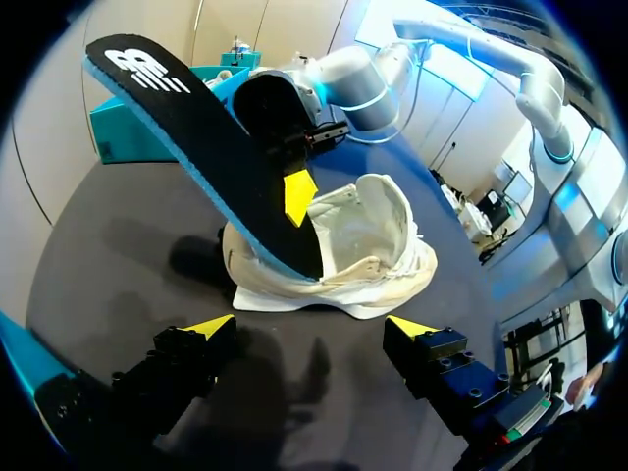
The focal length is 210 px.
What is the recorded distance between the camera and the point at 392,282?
222 millimetres

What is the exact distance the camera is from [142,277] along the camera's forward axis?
7.65 inches

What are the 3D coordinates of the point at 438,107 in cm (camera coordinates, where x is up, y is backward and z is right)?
(140.6, -155.5, 133.4)

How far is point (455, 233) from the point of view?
43.5 cm

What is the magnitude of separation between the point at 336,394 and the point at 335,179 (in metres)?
0.371

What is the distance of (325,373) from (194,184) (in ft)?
1.113

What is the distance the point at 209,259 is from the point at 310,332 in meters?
0.152

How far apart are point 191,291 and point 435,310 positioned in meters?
0.354

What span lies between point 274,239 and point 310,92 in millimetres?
239

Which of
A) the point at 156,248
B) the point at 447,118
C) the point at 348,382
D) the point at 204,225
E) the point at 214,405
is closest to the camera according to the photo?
the point at 214,405

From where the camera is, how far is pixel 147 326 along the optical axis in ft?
0.543

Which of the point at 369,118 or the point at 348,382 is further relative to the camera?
the point at 369,118

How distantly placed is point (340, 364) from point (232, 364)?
0.120 m

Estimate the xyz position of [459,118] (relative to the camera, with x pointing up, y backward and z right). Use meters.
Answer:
(1.358, -1.564, 1.641)

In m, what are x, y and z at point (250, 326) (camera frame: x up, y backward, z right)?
(-0.095, -0.208, -0.067)

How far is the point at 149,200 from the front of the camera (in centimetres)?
25.9

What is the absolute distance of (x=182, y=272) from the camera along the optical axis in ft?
0.714

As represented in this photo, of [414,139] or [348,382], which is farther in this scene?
[414,139]

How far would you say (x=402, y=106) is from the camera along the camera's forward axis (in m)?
1.670

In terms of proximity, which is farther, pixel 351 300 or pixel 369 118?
pixel 369 118

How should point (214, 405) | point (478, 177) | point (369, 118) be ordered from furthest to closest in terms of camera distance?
1. point (478, 177)
2. point (369, 118)
3. point (214, 405)

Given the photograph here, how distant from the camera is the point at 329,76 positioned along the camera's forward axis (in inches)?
9.67

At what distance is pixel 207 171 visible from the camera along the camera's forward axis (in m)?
0.081
